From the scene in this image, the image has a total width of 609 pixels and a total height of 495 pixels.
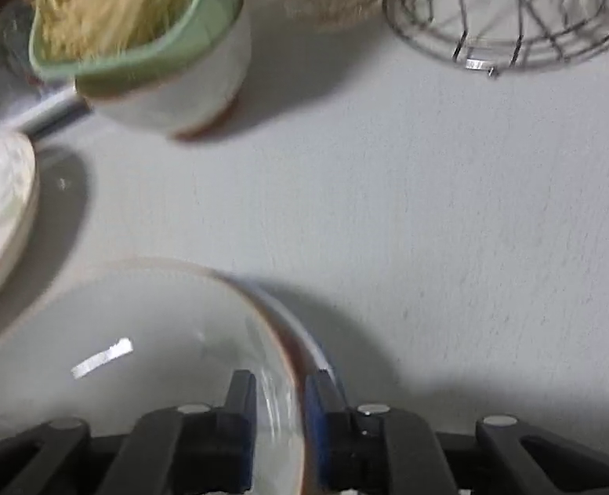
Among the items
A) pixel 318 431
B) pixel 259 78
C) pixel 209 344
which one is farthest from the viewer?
pixel 259 78

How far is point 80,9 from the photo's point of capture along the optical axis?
0.985ft

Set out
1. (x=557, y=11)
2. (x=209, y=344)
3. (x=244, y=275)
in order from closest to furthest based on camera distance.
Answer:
1. (x=209, y=344)
2. (x=244, y=275)
3. (x=557, y=11)

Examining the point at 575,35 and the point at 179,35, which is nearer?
the point at 179,35

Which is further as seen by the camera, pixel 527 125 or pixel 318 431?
pixel 527 125

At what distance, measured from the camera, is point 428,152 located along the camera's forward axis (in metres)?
0.287

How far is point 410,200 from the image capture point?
27.4 centimetres

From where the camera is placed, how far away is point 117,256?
1.056 ft

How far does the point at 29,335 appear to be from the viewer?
0.232 metres

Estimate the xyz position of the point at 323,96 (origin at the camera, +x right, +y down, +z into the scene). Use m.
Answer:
(0.012, -0.090, 0.339)

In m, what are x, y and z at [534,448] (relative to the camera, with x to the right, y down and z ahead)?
(0.036, 0.031, 0.082)

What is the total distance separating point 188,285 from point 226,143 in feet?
0.450

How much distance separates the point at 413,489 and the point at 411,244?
0.644 ft

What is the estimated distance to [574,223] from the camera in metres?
0.236

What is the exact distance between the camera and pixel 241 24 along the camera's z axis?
305 millimetres

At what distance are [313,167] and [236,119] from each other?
0.250 ft

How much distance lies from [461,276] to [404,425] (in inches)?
6.29

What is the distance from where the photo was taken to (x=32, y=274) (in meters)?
0.340

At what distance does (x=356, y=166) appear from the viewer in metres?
0.298

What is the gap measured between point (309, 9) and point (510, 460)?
13.65 inches

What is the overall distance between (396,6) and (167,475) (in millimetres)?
359

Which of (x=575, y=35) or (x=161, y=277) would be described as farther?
(x=575, y=35)

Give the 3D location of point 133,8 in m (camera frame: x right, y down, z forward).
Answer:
(-0.089, -0.126, 0.278)
